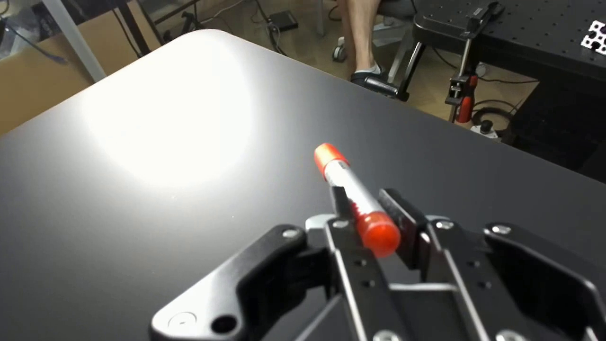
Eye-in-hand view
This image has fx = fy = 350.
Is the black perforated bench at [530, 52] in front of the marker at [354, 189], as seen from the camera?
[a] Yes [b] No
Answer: b
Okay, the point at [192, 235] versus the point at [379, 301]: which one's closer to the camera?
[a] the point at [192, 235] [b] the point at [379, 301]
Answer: b
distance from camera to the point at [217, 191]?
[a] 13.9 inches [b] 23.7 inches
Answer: a
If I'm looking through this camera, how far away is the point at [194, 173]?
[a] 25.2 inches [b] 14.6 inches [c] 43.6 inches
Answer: b
